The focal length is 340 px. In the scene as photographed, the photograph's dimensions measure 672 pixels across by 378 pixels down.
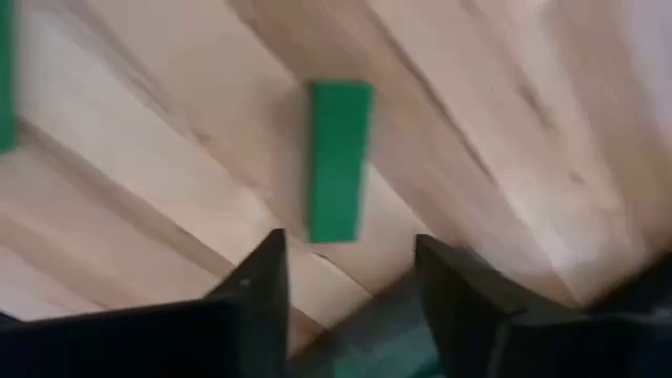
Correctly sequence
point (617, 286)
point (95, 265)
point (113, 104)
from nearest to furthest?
point (113, 104)
point (95, 265)
point (617, 286)

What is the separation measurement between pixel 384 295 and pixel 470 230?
0.210ft

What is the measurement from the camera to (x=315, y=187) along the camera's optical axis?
0.155 m

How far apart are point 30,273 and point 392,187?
0.586ft

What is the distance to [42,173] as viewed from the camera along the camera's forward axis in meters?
0.142

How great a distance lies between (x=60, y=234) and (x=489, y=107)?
0.689ft

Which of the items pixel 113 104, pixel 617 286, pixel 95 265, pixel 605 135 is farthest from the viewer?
pixel 617 286

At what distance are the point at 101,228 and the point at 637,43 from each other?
0.886ft

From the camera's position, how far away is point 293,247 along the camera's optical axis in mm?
180

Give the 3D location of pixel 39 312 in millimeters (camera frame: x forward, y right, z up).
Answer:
(170, -153, -62)

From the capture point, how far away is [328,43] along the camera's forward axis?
0.139 meters

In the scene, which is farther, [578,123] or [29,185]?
[578,123]

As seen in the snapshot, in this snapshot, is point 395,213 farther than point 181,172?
Yes

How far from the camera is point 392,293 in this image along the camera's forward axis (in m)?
0.204

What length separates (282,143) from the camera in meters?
0.154

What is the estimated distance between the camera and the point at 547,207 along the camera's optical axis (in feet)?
0.653

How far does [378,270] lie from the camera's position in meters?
0.197

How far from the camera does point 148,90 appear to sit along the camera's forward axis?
13.5cm

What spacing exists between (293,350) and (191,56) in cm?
17.5

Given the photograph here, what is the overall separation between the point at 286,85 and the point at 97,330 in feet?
0.389

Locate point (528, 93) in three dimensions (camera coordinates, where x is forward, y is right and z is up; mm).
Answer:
(165, 91, 47)

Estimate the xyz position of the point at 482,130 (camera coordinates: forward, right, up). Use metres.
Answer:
(0.169, 0.070, 0.029)
